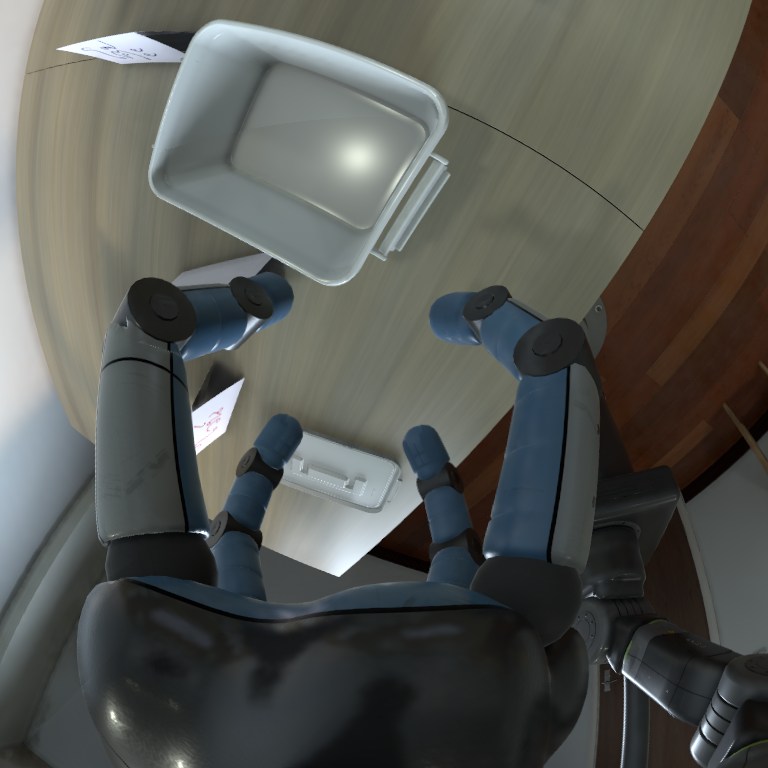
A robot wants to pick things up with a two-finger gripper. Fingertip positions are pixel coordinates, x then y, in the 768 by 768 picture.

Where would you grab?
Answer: [[302, 76], [318, 22]]

